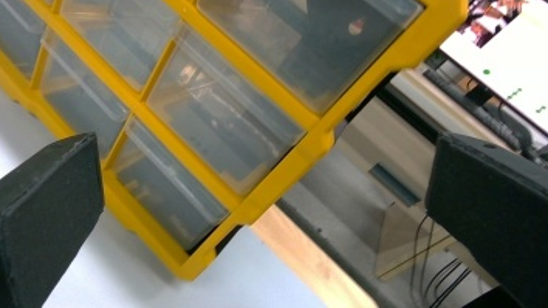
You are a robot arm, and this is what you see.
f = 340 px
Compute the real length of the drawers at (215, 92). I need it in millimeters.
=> I'd say 114 millimeters.
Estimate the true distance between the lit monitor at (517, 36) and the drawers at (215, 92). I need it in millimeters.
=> Around 1526 millimeters.
